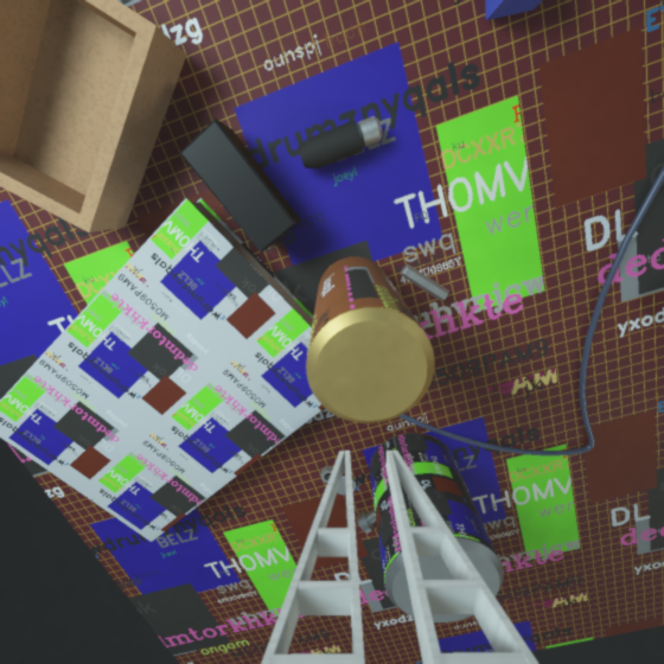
To point the jaws dead-on at the nut, how much should they move horizontally and vertically in the end effector's frame?

Left by 1.6 centimeters; down by 15.4 centimeters.

Is the can at pixel column 448, row 503 less than 30 centimeters from the gripper's fingertips? (yes/no)

Yes.

distance camera the block at pixel column 240, row 184

21.1 centimeters.

